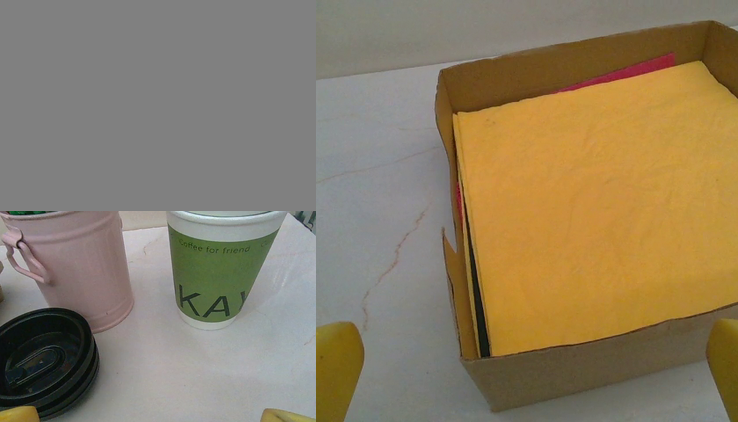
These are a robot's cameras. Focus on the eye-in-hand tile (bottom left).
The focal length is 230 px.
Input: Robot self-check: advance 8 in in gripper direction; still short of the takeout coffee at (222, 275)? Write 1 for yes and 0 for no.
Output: 0
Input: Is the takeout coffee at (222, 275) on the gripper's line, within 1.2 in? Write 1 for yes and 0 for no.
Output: 0
